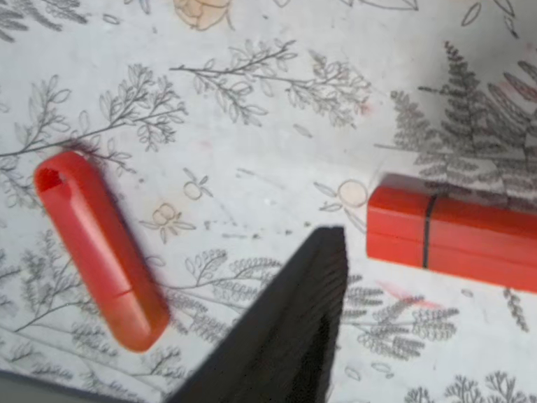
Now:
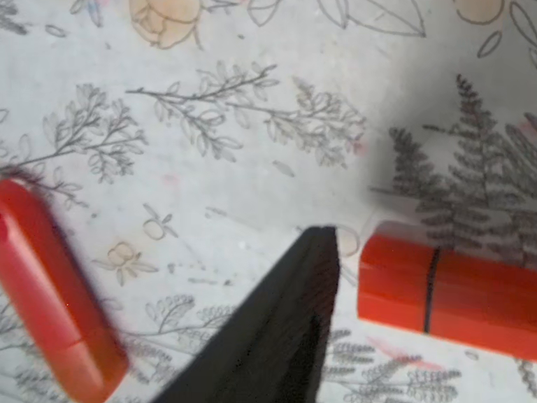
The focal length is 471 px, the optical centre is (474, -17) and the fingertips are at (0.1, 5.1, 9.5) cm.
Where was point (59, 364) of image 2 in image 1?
[111, 312]
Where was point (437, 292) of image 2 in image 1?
[434, 236]
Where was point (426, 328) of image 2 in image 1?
[425, 265]
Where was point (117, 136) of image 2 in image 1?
[161, 108]
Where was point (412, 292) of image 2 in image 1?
[413, 236]
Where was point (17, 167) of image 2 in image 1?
[77, 140]
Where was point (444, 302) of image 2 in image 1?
[440, 244]
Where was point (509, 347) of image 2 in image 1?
[498, 279]
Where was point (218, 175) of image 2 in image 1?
[247, 139]
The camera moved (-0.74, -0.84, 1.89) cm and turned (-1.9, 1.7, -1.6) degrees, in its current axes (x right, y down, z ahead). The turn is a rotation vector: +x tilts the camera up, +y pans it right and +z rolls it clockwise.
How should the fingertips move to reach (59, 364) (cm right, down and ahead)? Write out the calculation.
Same point in image 1: (111, 312)
Lens distortion: small
Corrected for the turn = (111, 312) rotated by (1.9, -1.7, 1.6) degrees = (88, 286)
Disparity in y = 286 − 364 = -78 px
Pixels from centre = 286 − (-17) = 303 px
Depth = (focal length × move down − pixels from centre × move ahead) ÷ disparity = (471 × (-0.84) − 303 × 1.89) ÷ (-78) = (-395.64 − 572.67) ÷ (-78) = -968.31 ÷ (-78) = 12.4 cm
Right of the camera ≈ -11.0 cm
Down from the camera ≈ 9.4 cm
Offset = (right, down, depth) − fingertips = (-11.0, 9.4, 12.4) − (0.1, 5.1, 9.5) = (-11.1, 4.3, 2.9) cm
Between the fingers? no
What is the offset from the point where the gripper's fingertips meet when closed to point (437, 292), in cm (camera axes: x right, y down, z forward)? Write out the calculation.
Same point in image 1: (434, 236)
Lens distortion: small
Corrected for the turn = (434, 236) rotated by (1.9, -1.7, 1.6) degrees = (414, 216)
Disparity in y = 216 − 292 = -76 px
Pixels from centre = 216 − (-17) = 233 px
Depth = (focal length × move down − pixels from centre × move ahead) ÷ disparity = (471 × (-0.84) − 233 × 1.89) ÷ (-76) = (-395.64 − 440.37) ÷ (-76) = -836.01 ÷ (-76) = 11.0 cm
Right of the camera ≈ -0.9 cm
Down from the camera ≈ 6.7 cm
Offset = (right, down, depth) − fingertips = (-0.9, 6.7, 11.0) − (0.1, 5.1, 9.5) = (-1.0, 1.6, 1.5) cm
Between the fingers? no
